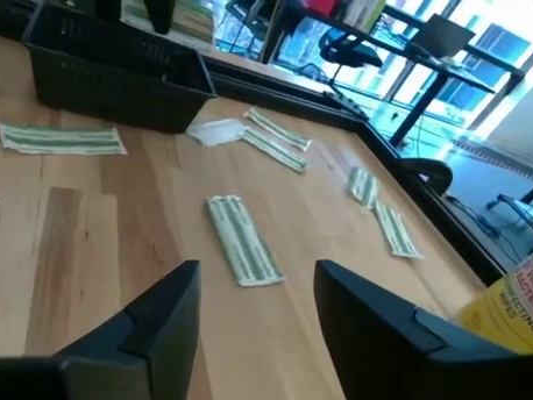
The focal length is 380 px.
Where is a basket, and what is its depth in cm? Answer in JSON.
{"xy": [115, 75], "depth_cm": 29.8}
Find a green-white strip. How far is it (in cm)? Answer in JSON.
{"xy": [255, 266], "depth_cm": 27.0}
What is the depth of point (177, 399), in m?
0.078
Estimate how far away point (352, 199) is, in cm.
40.6
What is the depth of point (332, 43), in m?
2.927
